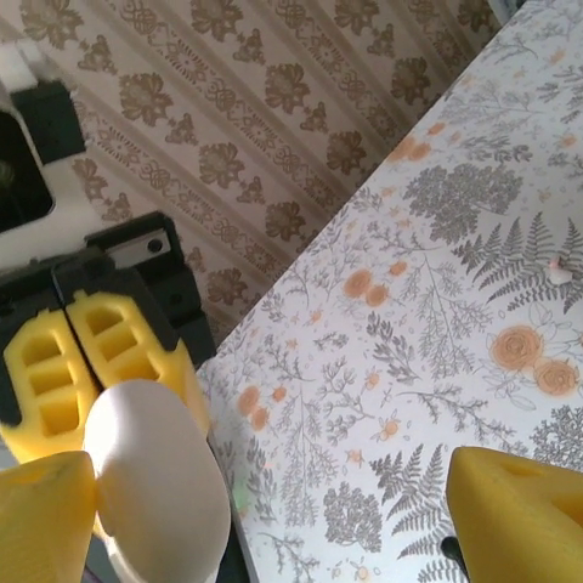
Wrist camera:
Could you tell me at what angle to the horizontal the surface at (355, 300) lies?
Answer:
About 0 deg
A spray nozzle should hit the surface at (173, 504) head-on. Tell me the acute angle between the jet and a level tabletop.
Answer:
About 26 deg
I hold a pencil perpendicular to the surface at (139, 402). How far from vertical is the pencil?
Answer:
About 60 deg
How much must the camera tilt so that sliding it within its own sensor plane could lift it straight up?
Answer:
About 33 deg
